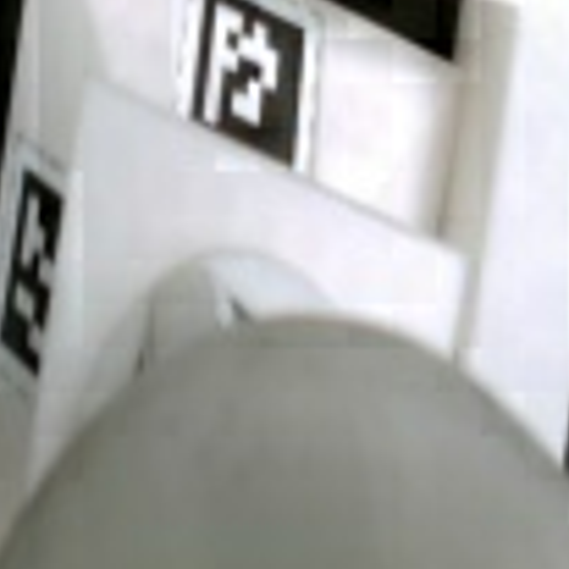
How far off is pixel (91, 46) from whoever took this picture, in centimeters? That's 16.0 centimeters.
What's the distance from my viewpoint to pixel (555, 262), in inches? About 6.3 inches from the camera.
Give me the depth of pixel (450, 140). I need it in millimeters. The camera is 173 millimeters from pixel (450, 140).
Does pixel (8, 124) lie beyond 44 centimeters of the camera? Nope.
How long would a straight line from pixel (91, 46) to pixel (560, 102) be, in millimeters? 85 millimeters or so.
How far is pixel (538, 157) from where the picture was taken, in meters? Looks like 0.158 meters.
